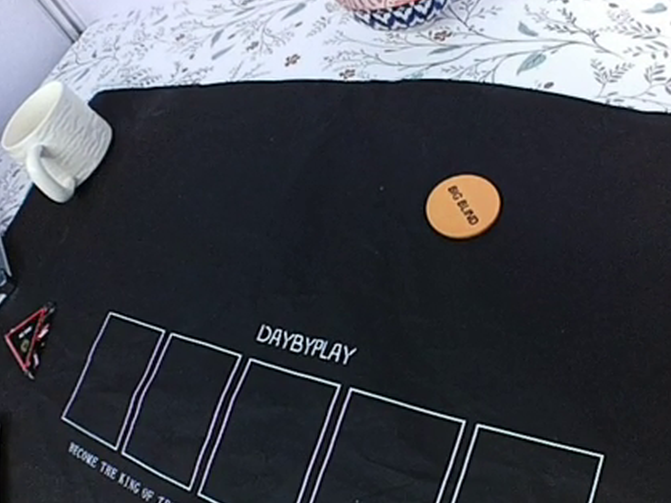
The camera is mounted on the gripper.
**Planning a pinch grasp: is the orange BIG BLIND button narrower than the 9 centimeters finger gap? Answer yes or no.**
yes

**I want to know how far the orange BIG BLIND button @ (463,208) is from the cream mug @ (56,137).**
About 40.3 centimeters, straight-line.

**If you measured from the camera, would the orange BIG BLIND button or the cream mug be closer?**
Pretty sure it's the orange BIG BLIND button.

